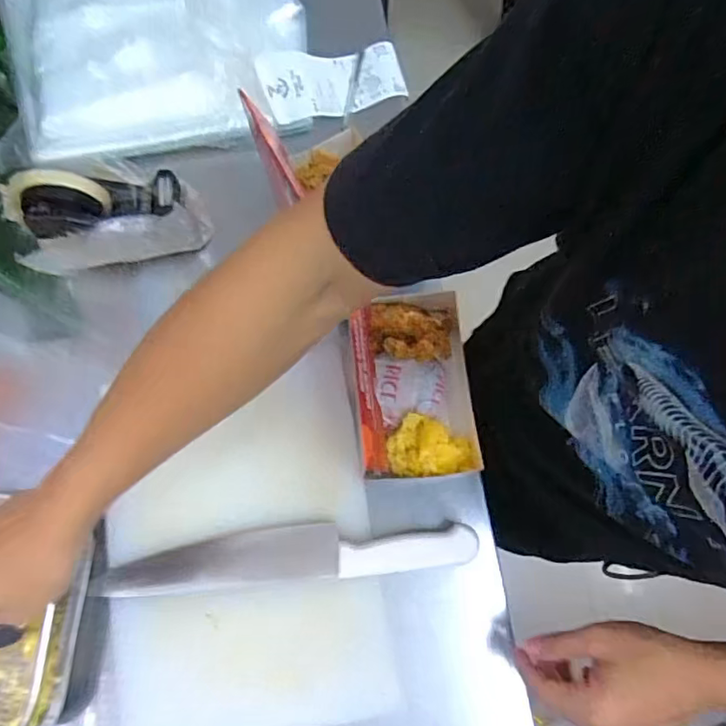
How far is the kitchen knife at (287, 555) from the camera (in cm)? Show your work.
Edge pixels: (102, 574), (479, 538)
Actual size across the view ≈ 35.3 cm
Apparent size = √((479 − 102)² + (574 − 538)²) = 379 px
Focal length ≈ 540 px
Depth = focal length × actual size ÷ apparent size = 540 × 35.3 ÷ 379 = 50.3 cm
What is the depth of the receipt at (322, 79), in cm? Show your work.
Edge pixels: (262, 92), (400, 68)
Actual size across the view ≈ 17.1 cm
Apparent size = √((400 − 262)² + (92 − 68)²) = 140 px
Depth = focal length × actual size ÷ apparent size = 540 × 17.1 ÷ 140 = 66.0 cm
